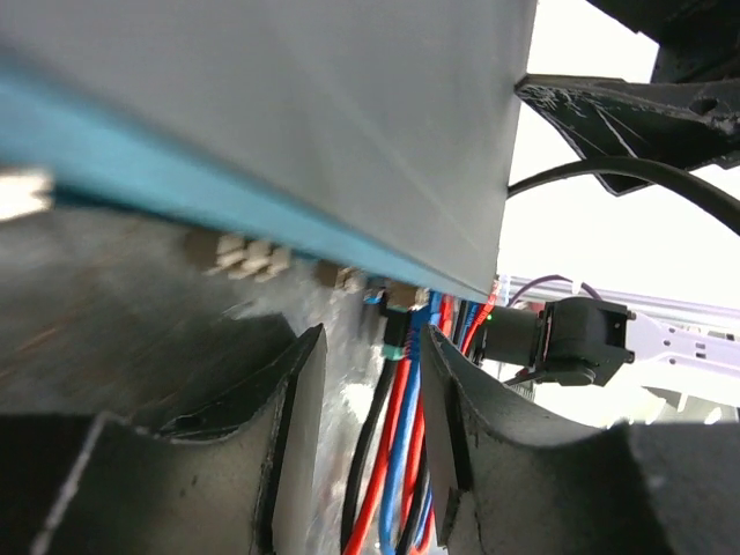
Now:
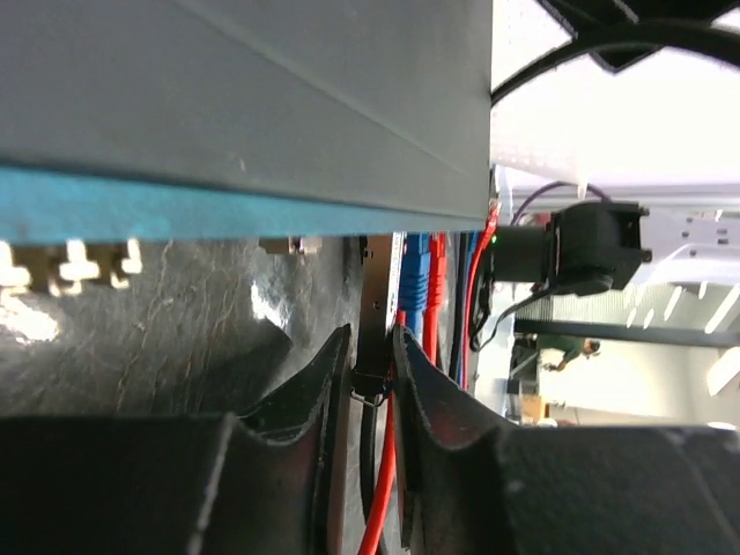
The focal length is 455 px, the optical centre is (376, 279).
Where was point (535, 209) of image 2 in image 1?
[530, 298]
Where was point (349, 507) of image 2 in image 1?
[325, 540]
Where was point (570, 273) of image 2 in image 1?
[556, 361]
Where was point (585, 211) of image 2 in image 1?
[577, 305]
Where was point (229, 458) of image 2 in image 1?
on the gripper
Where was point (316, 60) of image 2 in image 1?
[403, 152]
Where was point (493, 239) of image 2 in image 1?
[488, 318]
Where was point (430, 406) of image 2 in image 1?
on the gripper
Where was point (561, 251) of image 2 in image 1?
[551, 339]
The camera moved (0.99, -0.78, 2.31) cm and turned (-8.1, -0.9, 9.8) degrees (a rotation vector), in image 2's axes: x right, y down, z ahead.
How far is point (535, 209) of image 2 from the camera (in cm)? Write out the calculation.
In image 1: (530, 298)
Lens distortion: small
With the camera's turn undone = (530, 298) rotated by (8.1, 0.9, -9.8) degrees = (535, 206)
Disparity in y = 206 - 209 = -3 px, too small to triangulate
Depth ≈ 77.3 cm
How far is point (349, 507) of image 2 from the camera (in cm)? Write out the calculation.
In image 1: (325, 540)
Lens distortion: small
With the camera's turn undone = (325, 540) rotated by (8.1, 0.9, -9.8) degrees = (372, 464)
Disparity in y = 464 - 507 = -43 px
Pixels from centre = 464 - 279 = 185 px
Depth = (focal length × move down - pixels from centre × move ahead) / disparity = (455 × (-0.78) - 185 × 2.31) / (-43) = (-354.9 - 427.35) / (-43) = -782.25 / (-43) = 18.2 cm
